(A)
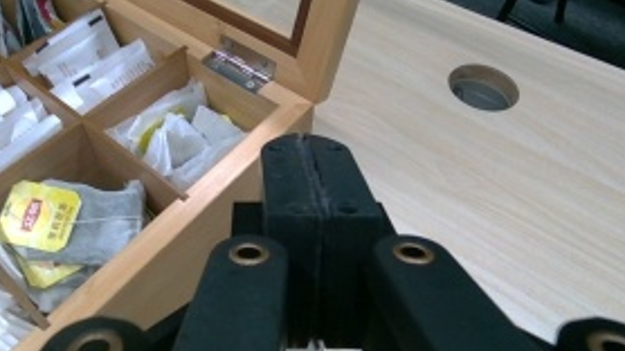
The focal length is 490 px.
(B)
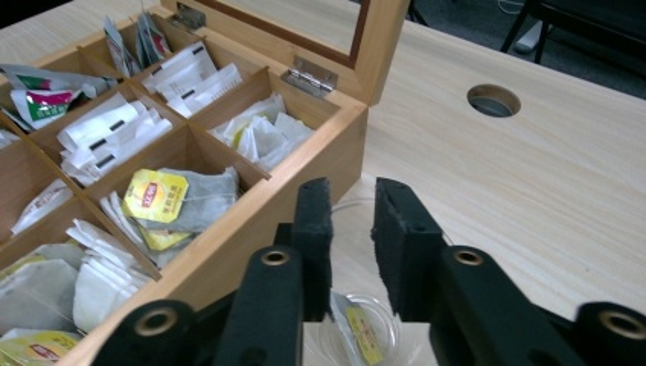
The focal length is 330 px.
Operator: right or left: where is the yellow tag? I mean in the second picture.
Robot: left
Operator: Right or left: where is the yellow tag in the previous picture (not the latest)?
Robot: left
